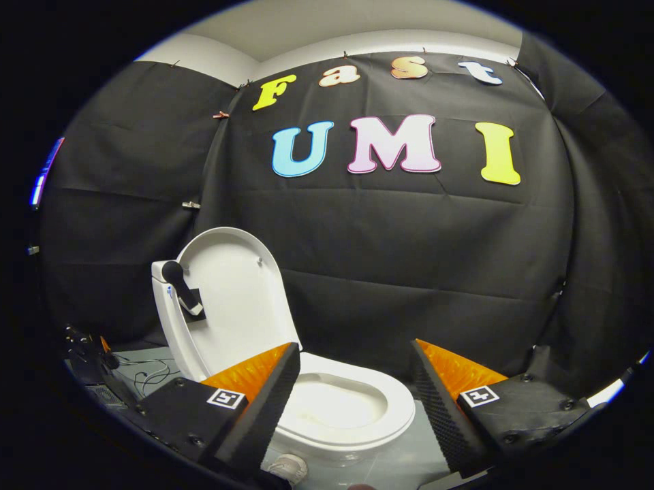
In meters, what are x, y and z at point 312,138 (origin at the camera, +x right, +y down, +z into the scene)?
(-0.085, -0.574, 0.943)

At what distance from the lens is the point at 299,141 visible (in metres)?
0.972

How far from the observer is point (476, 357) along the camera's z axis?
60.3cm

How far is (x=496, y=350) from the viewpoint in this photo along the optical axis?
57.0cm

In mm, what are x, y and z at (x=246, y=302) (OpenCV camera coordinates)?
(-221, 173, 557)

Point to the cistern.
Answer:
(167, 319)

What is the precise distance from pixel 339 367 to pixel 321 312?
0.342 meters

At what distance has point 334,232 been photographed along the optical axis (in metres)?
0.865

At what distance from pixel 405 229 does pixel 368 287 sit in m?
0.279

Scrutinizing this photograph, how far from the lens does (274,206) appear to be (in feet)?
3.258

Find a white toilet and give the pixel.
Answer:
[351,422]

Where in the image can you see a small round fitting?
[289, 469]

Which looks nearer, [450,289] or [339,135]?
[450,289]

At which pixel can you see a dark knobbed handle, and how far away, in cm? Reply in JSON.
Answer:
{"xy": [182, 288], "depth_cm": 40.2}

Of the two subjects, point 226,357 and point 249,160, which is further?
point 249,160

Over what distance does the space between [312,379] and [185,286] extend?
44.6 centimetres

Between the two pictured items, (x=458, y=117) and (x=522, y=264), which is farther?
(x=458, y=117)

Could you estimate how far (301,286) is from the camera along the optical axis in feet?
2.992

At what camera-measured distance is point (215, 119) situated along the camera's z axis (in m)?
1.179

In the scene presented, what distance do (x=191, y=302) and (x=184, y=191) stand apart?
3.151 feet

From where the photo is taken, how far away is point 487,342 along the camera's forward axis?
59.3 centimetres
